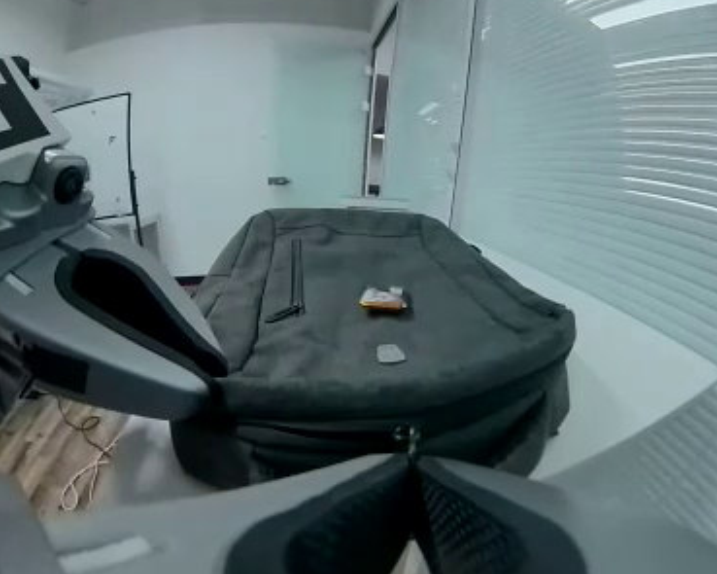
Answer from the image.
Input: Checking: how far is the spot at pixel (614,397) from my camera right now?
Output: 189 millimeters
Input: how far away is the spot at pixel (150,226) from the camera in this shot
Output: 2660 millimeters
Input: What's the camera depth reading for the spot at pixel (278,360)?
Output: 203 millimeters
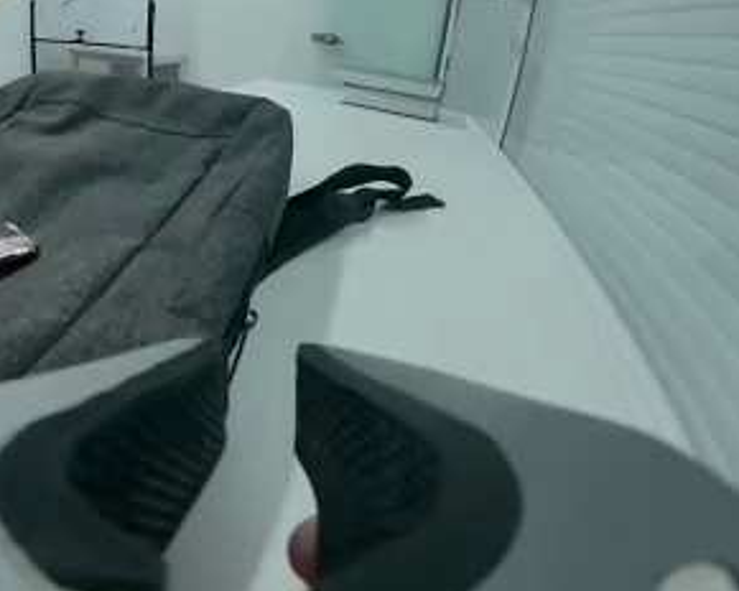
Input: Checking: how far is the spot at pixel (365,235) from my camera right now?
Output: 318 millimeters
Input: how far away is the spot at pixel (434,113) from the camera in this shot
Output: 798 millimeters
Input: What's the camera depth reading for the spot at pixel (276,370)?
Output: 193 millimeters
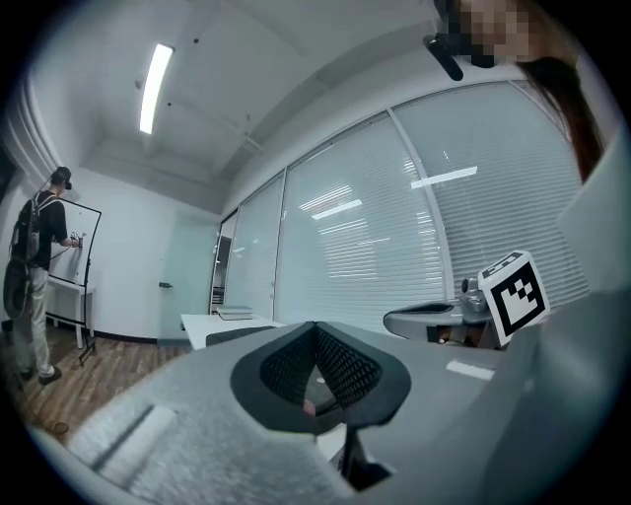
Input: Checking: how far is the spot at pixel (341,320) from my camera right now?
Output: 750 millimeters
Input: how far away is the spot at pixel (278,119) from the camera in this shot
Output: 1889 millimeters
Input: What's the camera depth reading for the spot at pixel (230,214)?
Output: 2460 millimeters
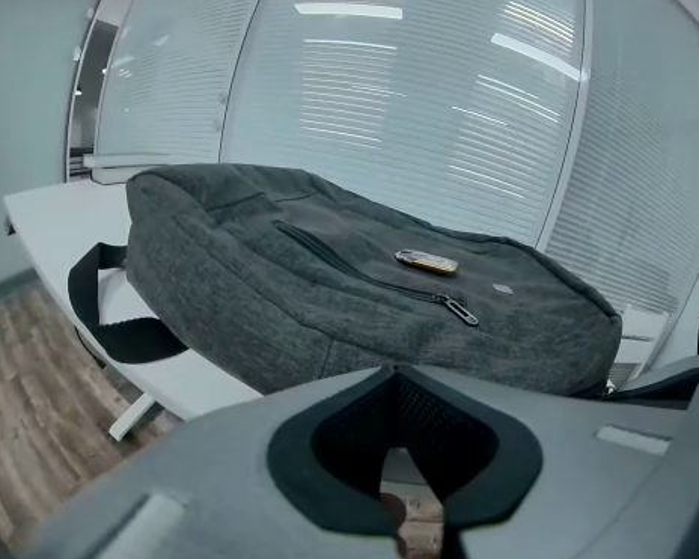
Input: Checking: how far is the spot at pixel (214,76) from my camera right now?
Output: 593 millimeters
Input: how far away is the spot at pixel (436,94) from the camera in this shot
Output: 480 millimeters
Input: What's the camera depth reading for the spot at pixel (525,290)?
Output: 215 millimeters
